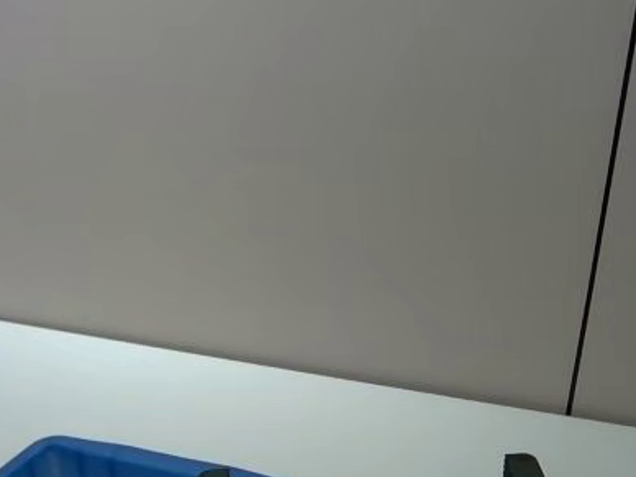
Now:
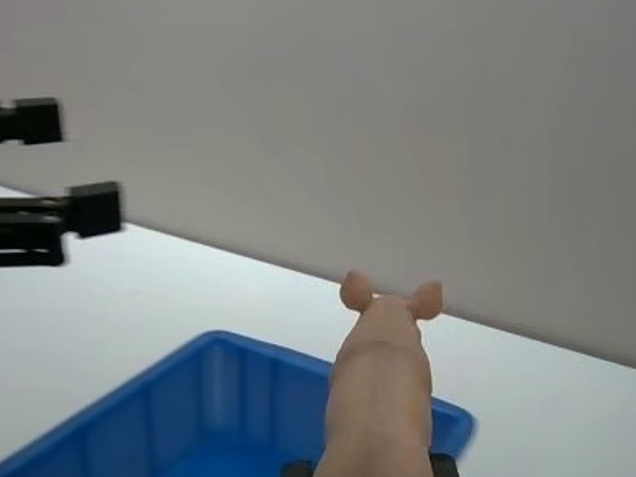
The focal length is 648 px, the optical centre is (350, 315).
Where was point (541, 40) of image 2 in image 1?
[354, 107]
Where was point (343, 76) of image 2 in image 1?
[175, 154]
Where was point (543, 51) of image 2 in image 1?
[357, 117]
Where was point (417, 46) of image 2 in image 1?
[240, 121]
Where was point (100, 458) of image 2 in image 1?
out of view
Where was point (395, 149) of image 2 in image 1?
[236, 220]
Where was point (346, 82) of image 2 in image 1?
[179, 160]
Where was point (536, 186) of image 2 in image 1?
[373, 242]
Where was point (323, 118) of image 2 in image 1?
[162, 196]
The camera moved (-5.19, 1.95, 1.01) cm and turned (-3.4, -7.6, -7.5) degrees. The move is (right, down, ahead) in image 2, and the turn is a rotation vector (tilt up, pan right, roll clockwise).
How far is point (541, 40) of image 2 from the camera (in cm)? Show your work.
In image 1: (354, 107)
Lens distortion: small
Without the rotation = (354, 107) rotated by (3.4, 7.6, 7.5) degrees = (472, 69)
Parallax in x = 472 - 541 = -69 px
Pixels from centre = 472 - 350 = 122 px
Depth = (focal length * move right - pixels from centre * move ahead) / parallax = (648 * (-5.19) - 122 * 1.01) / (-69) = (-3363.12 - 123.22) / (-69) = -3486.34 / (-69) = 50.5 cm
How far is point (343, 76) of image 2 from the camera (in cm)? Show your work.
In image 1: (175, 154)
Lens distortion: small
Without the rotation = (175, 154) rotated by (3.4, 7.6, 7.5) degrees = (287, 101)
Parallax in x = 287 - 343 = -56 px
Pixels from centre = 287 - 350 = -63 px
Depth = (focal length * move right - pixels from centre * move ahead) / parallax = (648 * (-5.19) - (-63) * 1.01) / (-56) = (-3363.12 - (-63.63)) / (-56) = -3299.49 / (-56) = 58.9 cm
